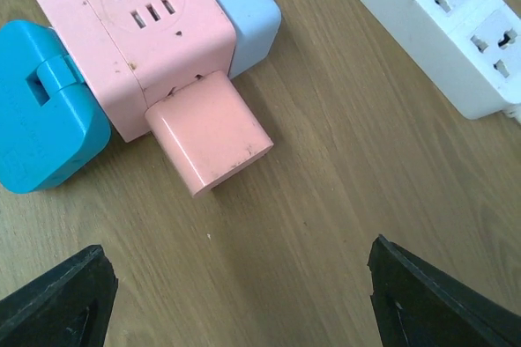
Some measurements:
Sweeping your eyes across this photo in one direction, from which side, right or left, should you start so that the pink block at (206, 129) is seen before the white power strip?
left

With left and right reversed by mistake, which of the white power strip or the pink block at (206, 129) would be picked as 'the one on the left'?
the white power strip

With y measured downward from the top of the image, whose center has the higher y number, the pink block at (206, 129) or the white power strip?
the pink block

